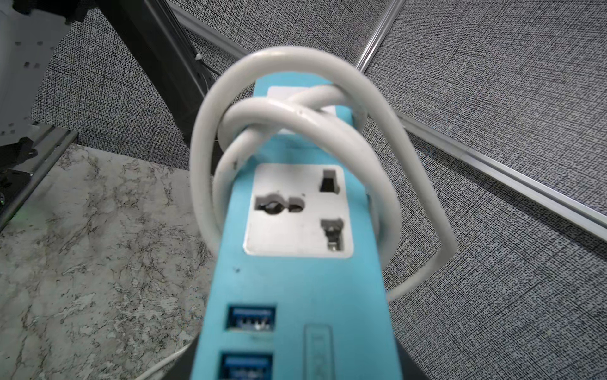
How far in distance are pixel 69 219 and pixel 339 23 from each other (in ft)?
2.881

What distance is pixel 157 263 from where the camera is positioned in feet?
1.421

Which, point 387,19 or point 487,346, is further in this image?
point 387,19

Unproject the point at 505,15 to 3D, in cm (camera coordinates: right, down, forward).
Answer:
(49.5, -37.3, 49.9)

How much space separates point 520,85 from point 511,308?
17.02 inches

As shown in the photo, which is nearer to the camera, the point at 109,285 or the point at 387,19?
the point at 109,285

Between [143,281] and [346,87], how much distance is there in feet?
1.583

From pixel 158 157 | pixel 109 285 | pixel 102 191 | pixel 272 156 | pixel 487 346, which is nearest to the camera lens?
pixel 272 156

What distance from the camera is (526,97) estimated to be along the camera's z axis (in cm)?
44.6

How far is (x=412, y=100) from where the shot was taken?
0.653 metres

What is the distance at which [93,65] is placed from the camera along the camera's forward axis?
21.44 inches

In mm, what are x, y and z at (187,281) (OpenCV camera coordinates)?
(-224, 185, 437)

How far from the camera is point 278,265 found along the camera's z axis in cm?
6.4

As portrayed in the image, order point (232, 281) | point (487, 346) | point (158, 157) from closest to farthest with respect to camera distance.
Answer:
point (232, 281) < point (487, 346) < point (158, 157)

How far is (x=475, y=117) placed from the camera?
1.689ft

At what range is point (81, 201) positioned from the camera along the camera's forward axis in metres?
0.451

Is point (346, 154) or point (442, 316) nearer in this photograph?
point (346, 154)

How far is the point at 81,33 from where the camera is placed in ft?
1.659

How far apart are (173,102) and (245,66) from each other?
0.686 ft

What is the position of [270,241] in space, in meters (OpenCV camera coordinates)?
(-0.008, 0.017, 0.067)

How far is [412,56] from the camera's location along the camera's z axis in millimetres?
679

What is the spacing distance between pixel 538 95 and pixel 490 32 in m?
0.197

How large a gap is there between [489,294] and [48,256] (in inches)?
32.39
